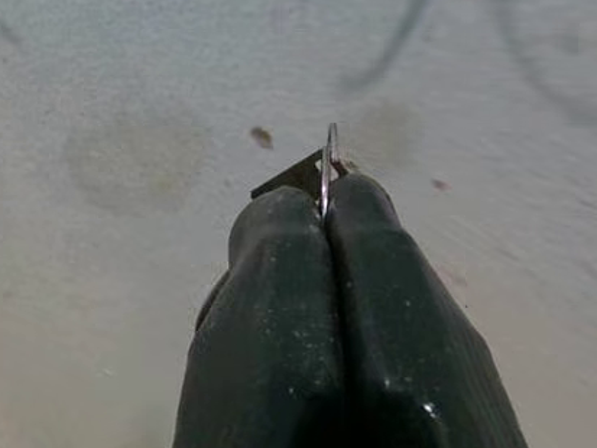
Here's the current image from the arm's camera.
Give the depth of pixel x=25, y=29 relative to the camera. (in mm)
231

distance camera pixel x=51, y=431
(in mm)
340

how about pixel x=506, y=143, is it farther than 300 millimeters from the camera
No.

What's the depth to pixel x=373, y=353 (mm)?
61

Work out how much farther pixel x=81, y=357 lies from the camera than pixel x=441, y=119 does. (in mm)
119

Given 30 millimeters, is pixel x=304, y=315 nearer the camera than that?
No.

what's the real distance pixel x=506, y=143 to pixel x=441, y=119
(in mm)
20

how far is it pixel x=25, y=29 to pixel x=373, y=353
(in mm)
228

